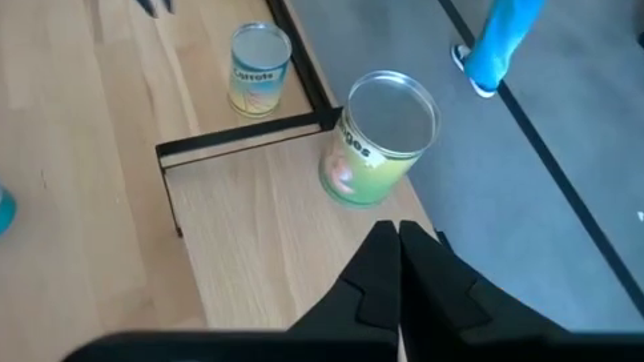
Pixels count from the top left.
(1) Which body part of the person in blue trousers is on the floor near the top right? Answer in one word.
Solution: Foot
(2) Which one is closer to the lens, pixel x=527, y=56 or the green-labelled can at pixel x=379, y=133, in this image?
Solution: The green-labelled can at pixel x=379, y=133, it seems.
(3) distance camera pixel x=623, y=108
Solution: That's 2.01m.
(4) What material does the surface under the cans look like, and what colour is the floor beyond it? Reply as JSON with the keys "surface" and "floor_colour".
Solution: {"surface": "wood", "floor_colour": "grey"}
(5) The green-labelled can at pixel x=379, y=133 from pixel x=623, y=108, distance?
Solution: Somewhere around 2.26m.
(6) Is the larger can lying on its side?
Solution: No, it's upright.
